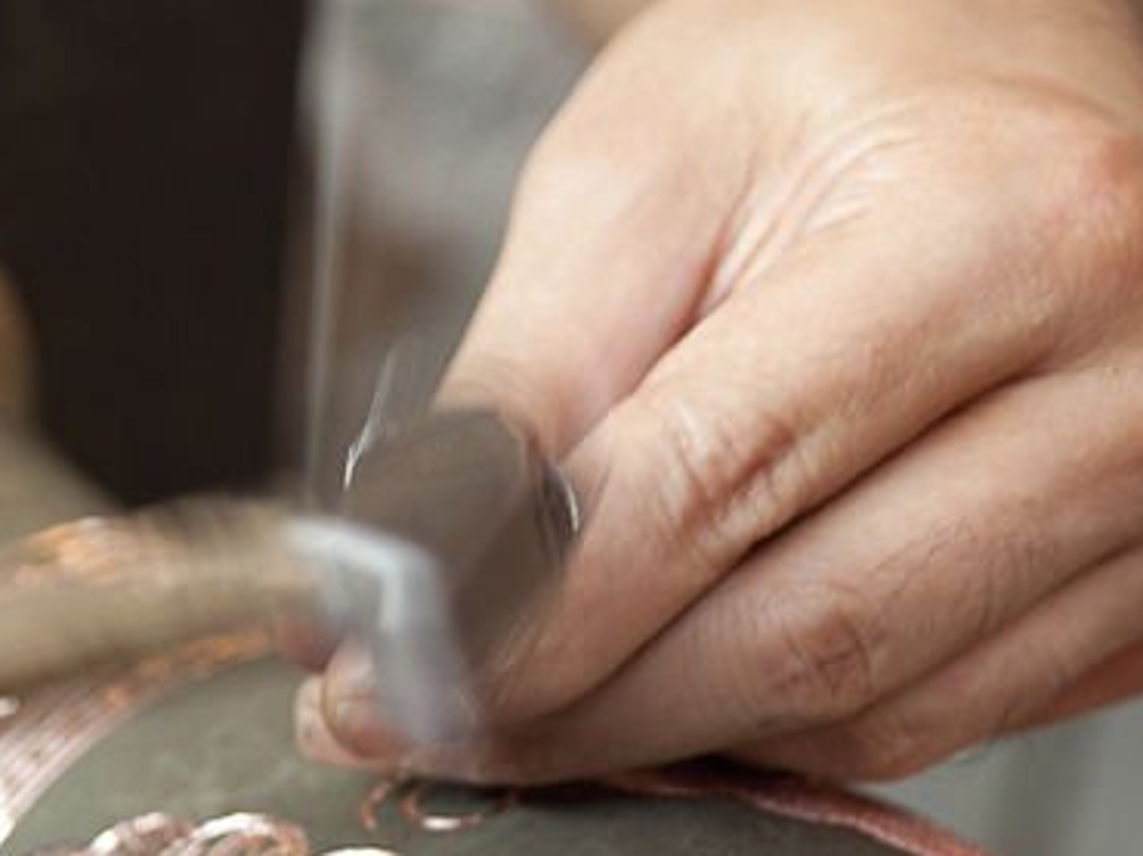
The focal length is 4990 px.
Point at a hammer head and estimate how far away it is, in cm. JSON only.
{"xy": [440, 557], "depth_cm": 63.1}
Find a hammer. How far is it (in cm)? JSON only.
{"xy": [245, 573], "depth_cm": 63.8}
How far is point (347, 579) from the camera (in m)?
0.632
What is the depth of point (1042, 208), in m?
0.706
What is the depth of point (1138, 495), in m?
0.721
